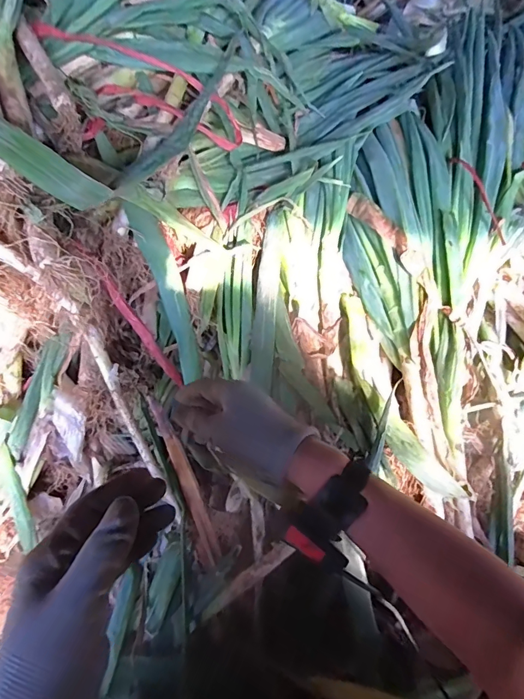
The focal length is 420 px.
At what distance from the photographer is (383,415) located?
53.7 centimetres

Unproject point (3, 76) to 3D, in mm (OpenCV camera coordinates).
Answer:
(-288, -304, 467)

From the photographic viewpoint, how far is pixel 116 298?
54.2cm

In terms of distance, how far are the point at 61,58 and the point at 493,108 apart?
0.68 meters

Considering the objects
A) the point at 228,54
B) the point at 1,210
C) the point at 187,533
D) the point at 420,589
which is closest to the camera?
the point at 420,589

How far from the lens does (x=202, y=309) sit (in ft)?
1.91

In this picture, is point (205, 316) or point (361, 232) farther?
point (361, 232)

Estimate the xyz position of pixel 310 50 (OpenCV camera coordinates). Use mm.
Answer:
(90, -556, 783)

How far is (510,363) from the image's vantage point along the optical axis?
684 millimetres

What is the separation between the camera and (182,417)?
41.9cm

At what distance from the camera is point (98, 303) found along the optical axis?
0.59 metres

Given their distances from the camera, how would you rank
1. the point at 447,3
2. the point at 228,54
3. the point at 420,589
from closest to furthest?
the point at 420,589, the point at 228,54, the point at 447,3

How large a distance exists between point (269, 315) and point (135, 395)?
247 mm

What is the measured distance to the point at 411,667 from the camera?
556mm

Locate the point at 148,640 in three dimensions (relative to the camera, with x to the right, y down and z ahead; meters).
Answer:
(-0.171, 0.437, 0.631)

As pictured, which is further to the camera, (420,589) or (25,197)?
(25,197)

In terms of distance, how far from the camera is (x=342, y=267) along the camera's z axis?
0.67 m

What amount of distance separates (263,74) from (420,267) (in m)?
0.37

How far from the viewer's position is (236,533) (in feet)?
2.06

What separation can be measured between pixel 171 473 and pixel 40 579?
0.41m

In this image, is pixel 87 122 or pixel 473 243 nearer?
pixel 87 122

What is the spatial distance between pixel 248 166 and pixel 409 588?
573 mm

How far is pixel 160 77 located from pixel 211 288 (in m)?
0.32
